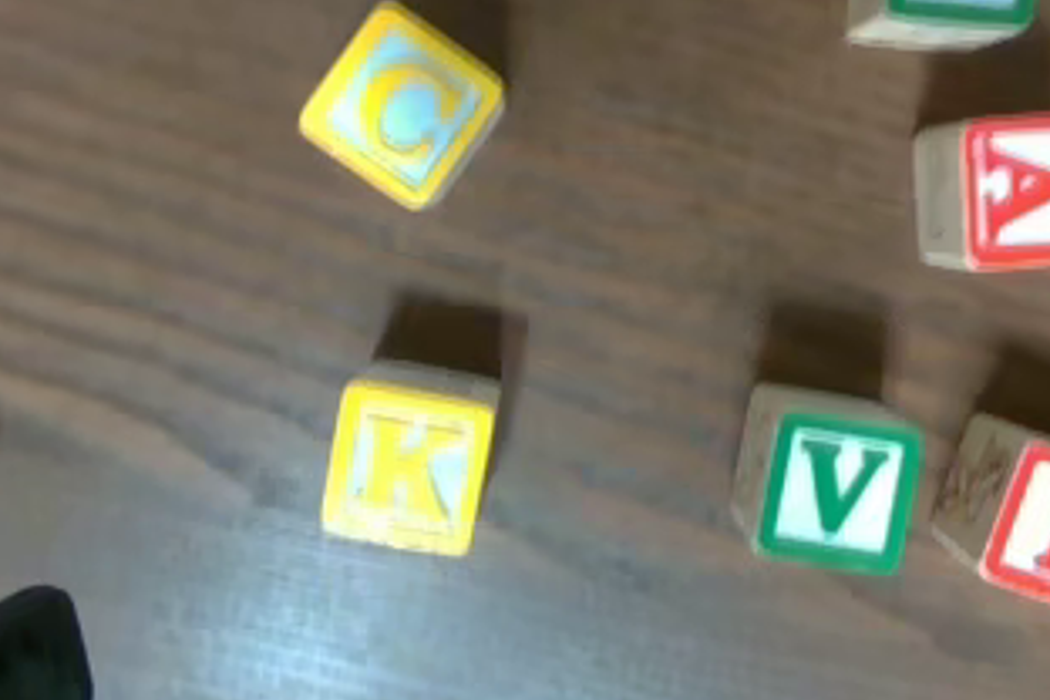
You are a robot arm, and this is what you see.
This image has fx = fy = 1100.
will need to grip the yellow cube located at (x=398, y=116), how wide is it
3.0cm
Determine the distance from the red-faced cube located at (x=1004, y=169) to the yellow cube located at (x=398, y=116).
12.0cm
